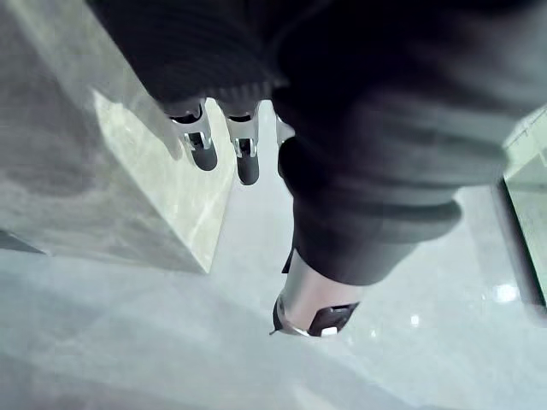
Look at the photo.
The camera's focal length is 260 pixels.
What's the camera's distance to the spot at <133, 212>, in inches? 5.8 inches
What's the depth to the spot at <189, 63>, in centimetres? 7.4 centimetres
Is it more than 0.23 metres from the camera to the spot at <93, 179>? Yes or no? no
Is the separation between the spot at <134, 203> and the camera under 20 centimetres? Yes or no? yes
